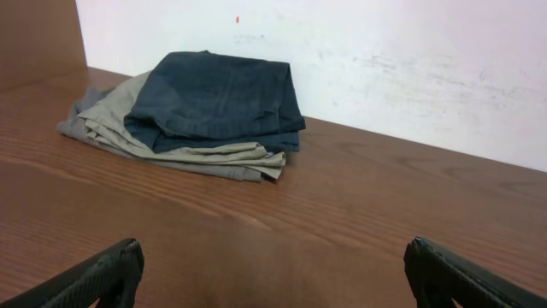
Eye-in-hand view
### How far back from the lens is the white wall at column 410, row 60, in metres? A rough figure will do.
around 0.52 metres

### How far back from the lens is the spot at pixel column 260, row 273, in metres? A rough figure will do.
around 0.27 metres

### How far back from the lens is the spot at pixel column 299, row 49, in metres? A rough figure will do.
around 0.54 metres

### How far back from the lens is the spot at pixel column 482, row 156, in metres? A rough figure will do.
around 0.58 metres

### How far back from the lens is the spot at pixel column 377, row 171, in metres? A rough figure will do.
around 0.47 metres

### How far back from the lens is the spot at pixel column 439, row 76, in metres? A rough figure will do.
around 0.52 metres

